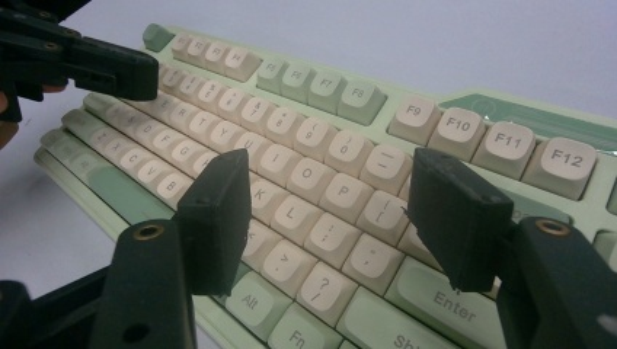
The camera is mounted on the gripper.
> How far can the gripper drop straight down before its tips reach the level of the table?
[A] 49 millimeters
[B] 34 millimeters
[A]
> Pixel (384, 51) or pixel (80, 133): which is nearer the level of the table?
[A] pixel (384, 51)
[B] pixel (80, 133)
[A]
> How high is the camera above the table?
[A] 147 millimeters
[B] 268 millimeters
[A]
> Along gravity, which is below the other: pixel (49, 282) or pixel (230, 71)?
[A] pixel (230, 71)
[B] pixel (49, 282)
[B]
